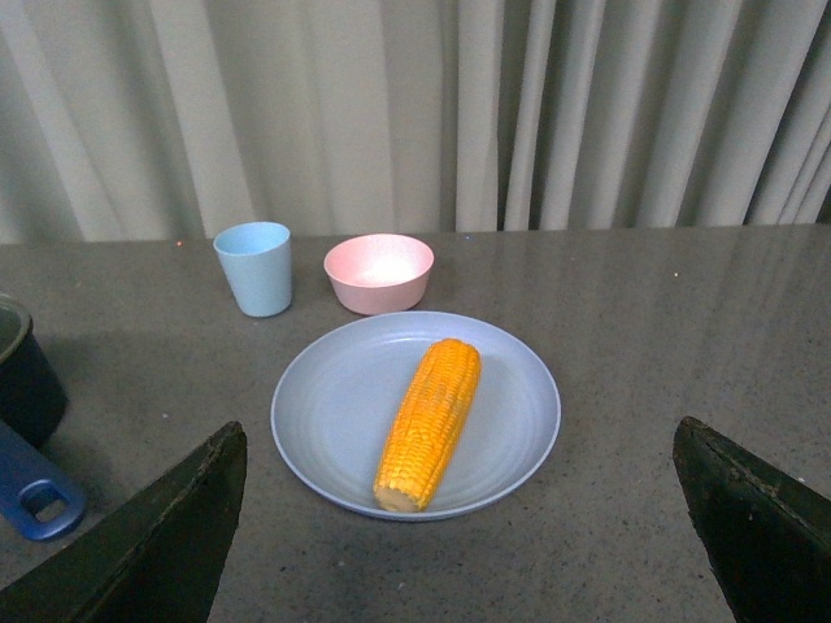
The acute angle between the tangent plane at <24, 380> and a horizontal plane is 86 degrees.
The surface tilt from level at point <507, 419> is 8 degrees.
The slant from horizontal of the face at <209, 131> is 86 degrees.
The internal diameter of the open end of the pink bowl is 10.7 cm.
